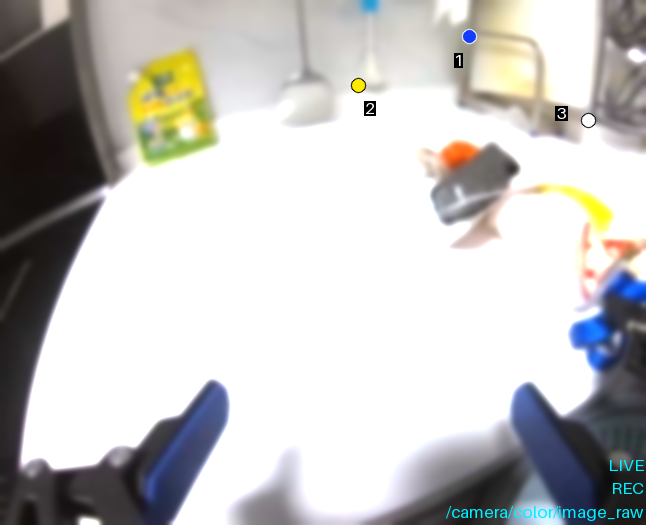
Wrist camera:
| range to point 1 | 52.9 cm. |
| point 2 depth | 58.8 cm. |
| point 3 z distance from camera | 44.3 cm. |
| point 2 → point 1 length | 24.4 cm. |
